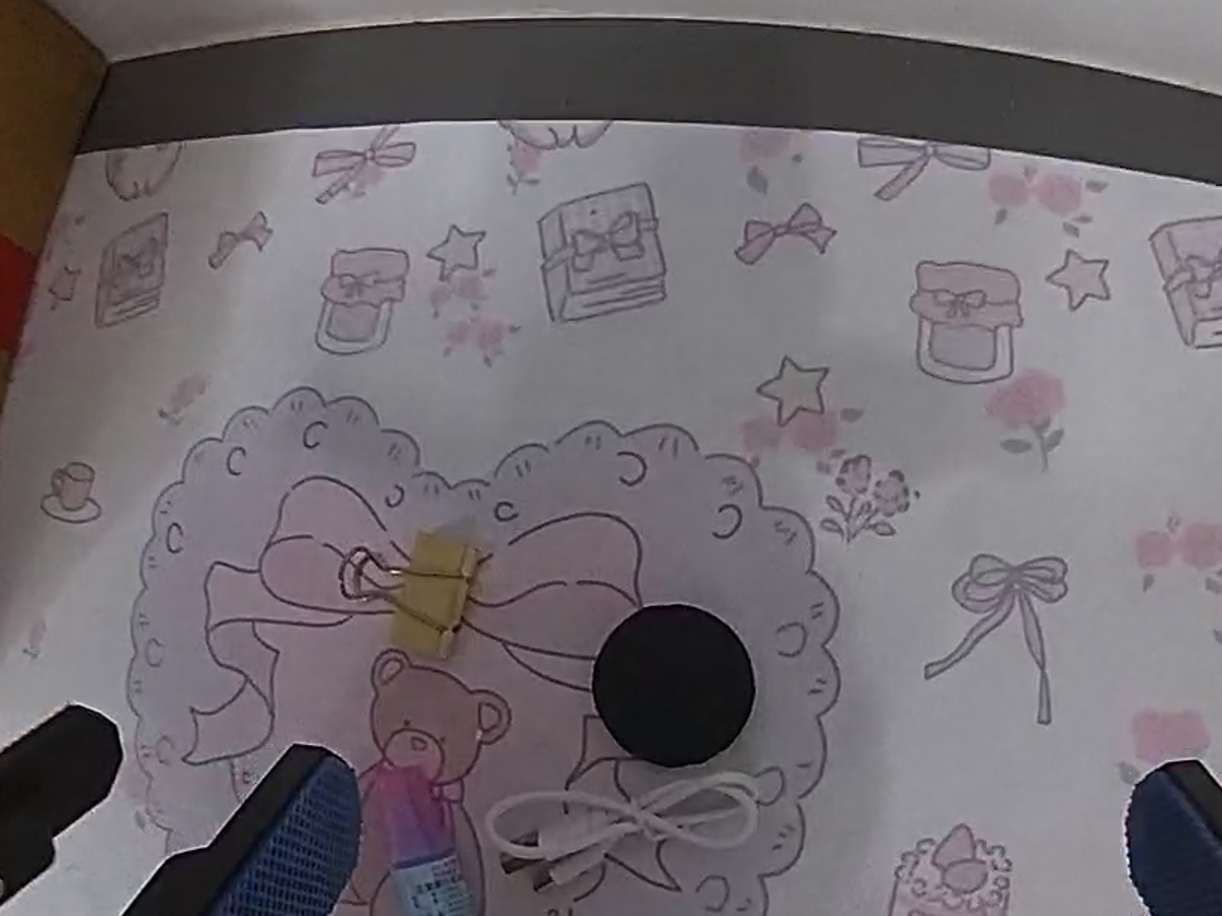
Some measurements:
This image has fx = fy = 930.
The black round disc measures 1.6 in across.
Straight-line distance, the black round disc @ (670, 682) to the yellow binder clip @ (435, 589): 2.7 in.
The patterned mat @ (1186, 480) and the pink-and-blue tube @ (428, 870) sit about 8.6 in from each other.
